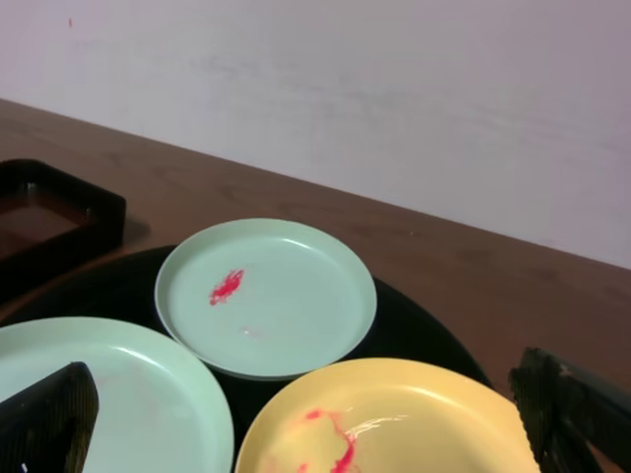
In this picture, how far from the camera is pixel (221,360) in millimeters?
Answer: Roughly 311 millimetres
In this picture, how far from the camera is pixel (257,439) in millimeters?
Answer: Roughly 249 millimetres
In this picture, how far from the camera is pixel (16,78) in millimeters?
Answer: Roughly 755 millimetres
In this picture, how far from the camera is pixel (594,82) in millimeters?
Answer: Roughly 499 millimetres
